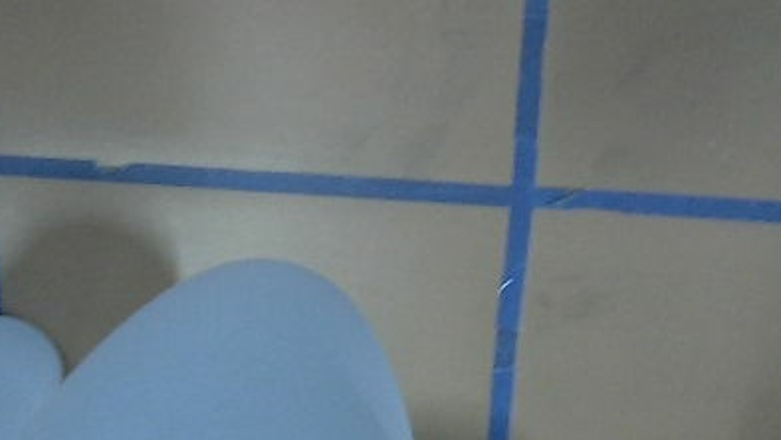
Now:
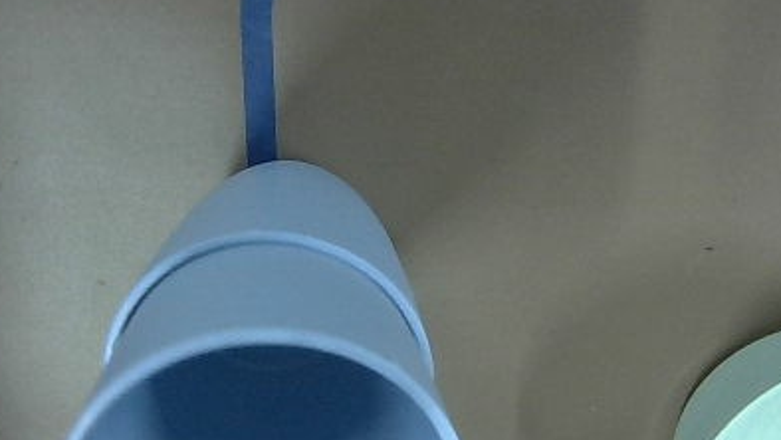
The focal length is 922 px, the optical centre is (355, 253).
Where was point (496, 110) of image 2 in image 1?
[146, 296]
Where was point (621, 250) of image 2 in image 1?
hidden
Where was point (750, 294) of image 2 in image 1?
hidden
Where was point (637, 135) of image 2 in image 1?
hidden
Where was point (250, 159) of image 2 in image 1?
out of view
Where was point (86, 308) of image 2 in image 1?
out of view
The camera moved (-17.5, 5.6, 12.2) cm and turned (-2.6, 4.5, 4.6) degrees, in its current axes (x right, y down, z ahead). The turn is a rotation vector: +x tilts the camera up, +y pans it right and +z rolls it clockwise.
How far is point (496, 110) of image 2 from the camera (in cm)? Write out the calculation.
In image 1: (146, 296)
Lens distortion: small
Corrected for the turn = (146, 296) rotated by (2.6, -4.5, -4.6) degrees = (71, 275)
Parallax in x = 71 - 496 = -425 px
Pixels from centre = 71 - 355 = -284 px
Depth = (focal length * move right - pixels from centre * move ahead) / parallax = (922 * (-17.5) - (-284) * 12.2) / (-425) = (-16135 - (-3464.8)) / (-425) = -12670.2 / (-425) = 29.8 cm
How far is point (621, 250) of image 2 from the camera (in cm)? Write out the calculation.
In image 1: hidden, so can't triangulate
Estimated depth ≈ 31.6 cm
